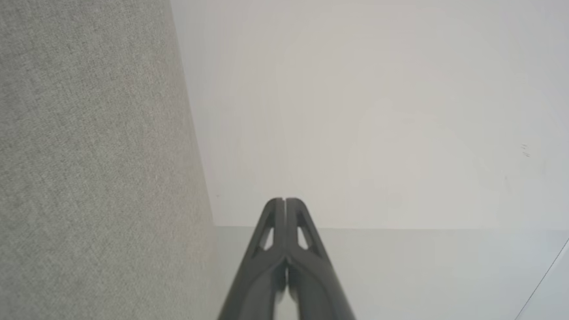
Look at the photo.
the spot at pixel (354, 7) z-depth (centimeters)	47.8
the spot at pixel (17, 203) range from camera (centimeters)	15.0
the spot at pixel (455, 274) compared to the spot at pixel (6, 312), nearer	spot at pixel (6, 312)
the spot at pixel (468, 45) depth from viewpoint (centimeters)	47.9
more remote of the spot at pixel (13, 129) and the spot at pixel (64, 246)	spot at pixel (64, 246)
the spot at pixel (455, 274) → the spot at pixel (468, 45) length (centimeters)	60.7
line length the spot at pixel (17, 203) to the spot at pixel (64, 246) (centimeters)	4.1
